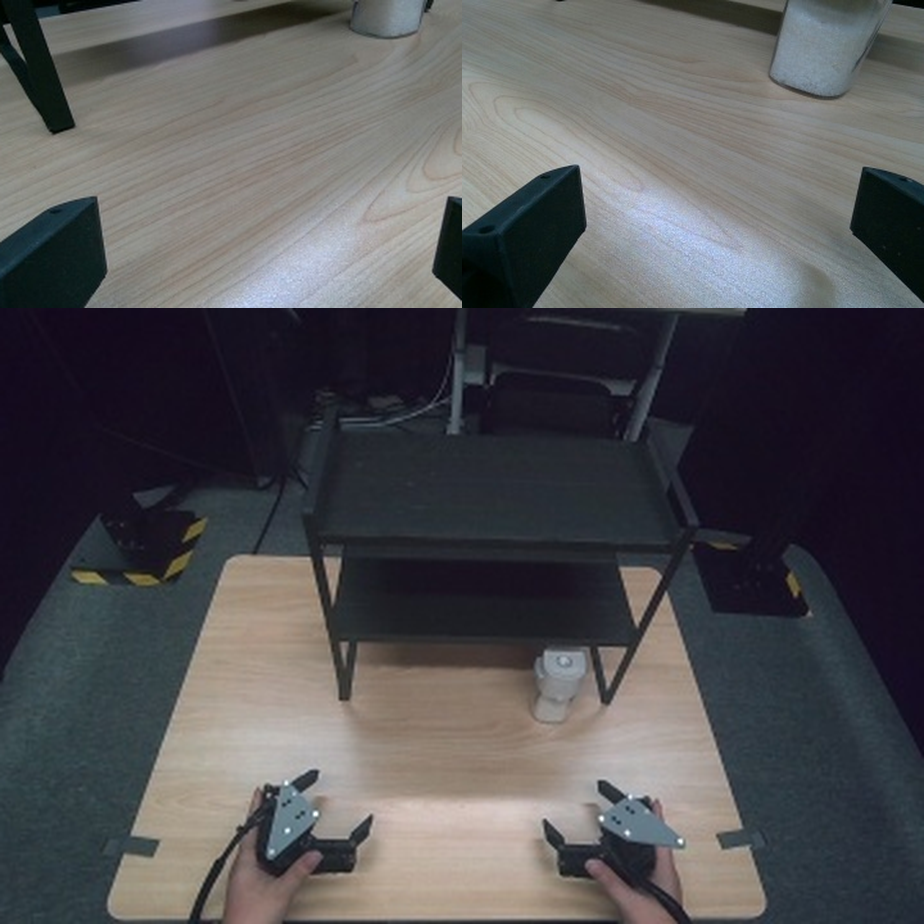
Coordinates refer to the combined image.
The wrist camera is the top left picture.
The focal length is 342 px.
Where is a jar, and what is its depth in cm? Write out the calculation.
Pixel: (387, 16)
Endpoints: (351, 19), (420, 19)
Apparent span = 420 - 351 = 69 px
Actual span ≈ 8.5 cm
Distance = focal length × actual span / apparent span = 342 × 8.5 / 69 = 42.1 cm
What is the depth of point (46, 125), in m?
0.28
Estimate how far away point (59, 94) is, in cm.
26.9
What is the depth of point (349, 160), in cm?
24.0
